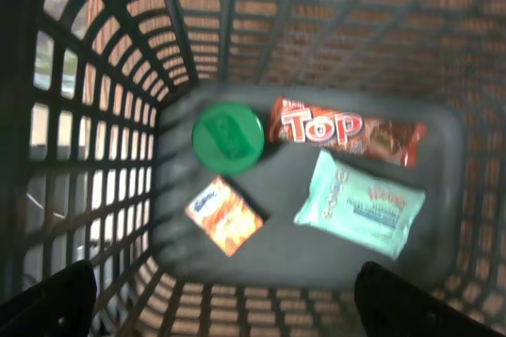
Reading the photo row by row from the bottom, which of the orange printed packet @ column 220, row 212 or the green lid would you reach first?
the orange printed packet
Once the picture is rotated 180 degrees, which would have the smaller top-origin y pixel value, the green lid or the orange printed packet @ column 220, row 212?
the orange printed packet
